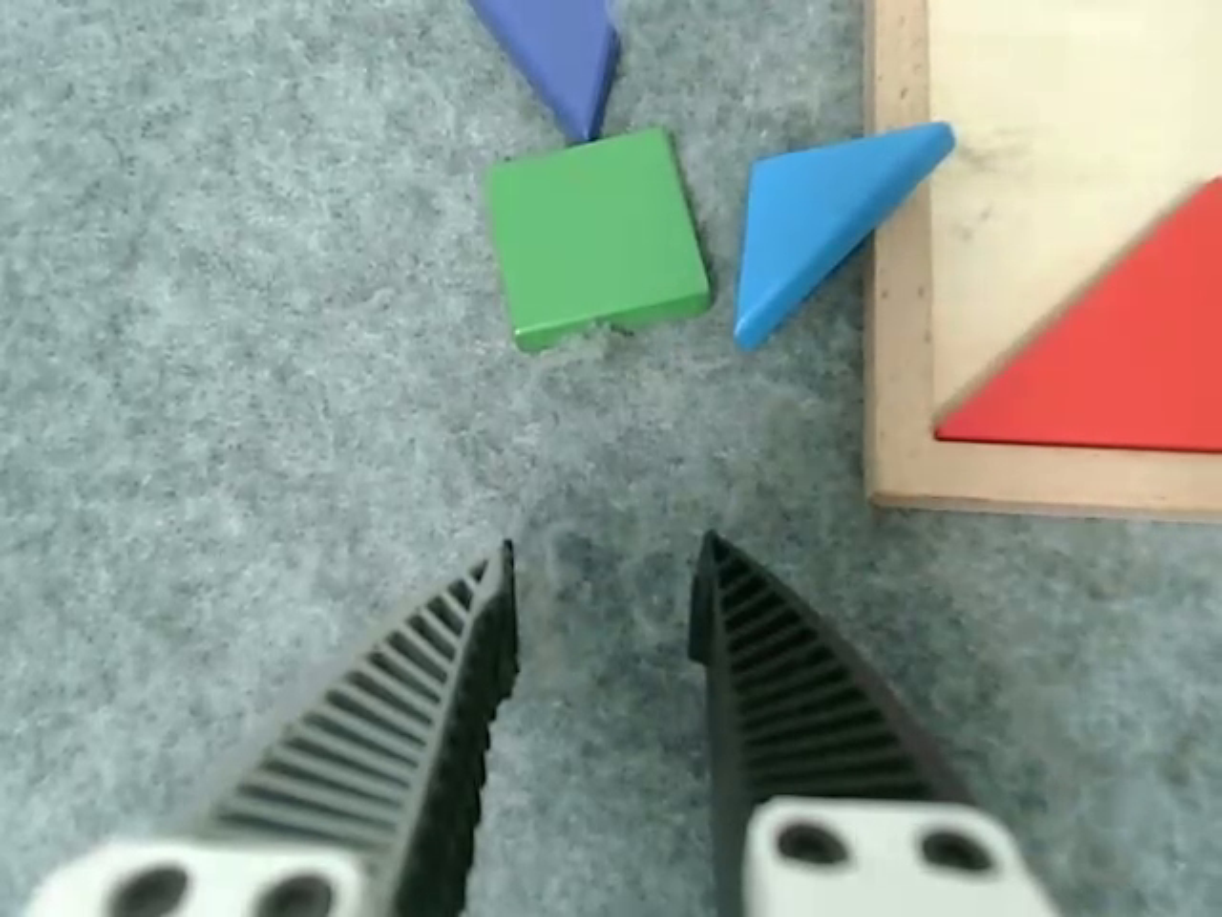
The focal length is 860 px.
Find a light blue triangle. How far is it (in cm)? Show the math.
Location: (827, 222)
Edges: (769, 157), (856, 248)
Apparent size = sqrt((856 - 769)^2 + (248 - 157)^2) = 126 px
Actual size: about 2.3 cm
Distance = focal length * actual size / apparent size = 860 * 2.3 / 126 = 15.7 cm
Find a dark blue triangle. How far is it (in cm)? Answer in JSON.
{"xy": [554, 50], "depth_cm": 16.4}
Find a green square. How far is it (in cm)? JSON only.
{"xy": [594, 234], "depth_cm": 15.4}
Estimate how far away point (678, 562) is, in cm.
15.0
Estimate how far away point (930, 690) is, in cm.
14.3
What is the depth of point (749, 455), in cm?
15.3
